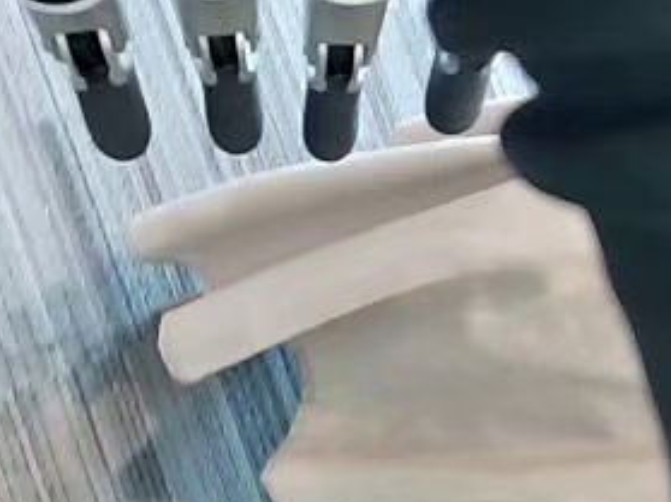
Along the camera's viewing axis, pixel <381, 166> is 299 millimetres out.
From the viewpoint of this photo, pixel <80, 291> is 569 millimetres away.
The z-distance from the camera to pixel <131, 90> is 158 millimetres.
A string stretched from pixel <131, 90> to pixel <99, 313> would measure 451 millimetres.
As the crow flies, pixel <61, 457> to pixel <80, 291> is 127 millimetres.
